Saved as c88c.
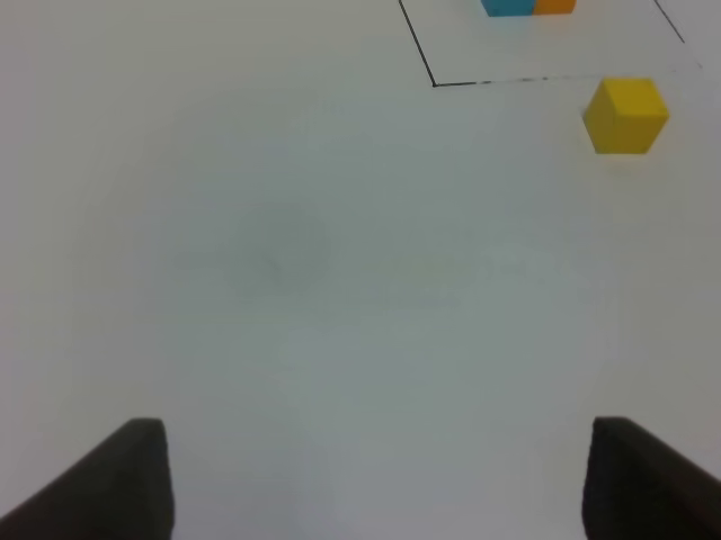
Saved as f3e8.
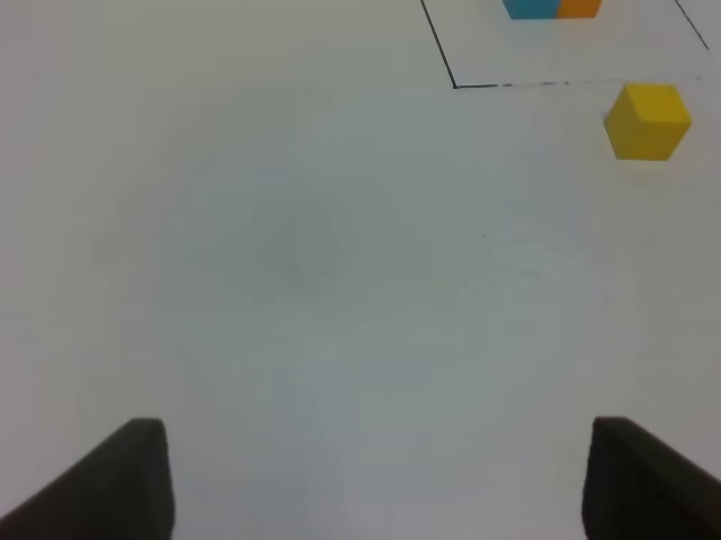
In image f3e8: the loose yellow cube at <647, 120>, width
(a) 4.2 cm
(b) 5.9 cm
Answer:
(b)
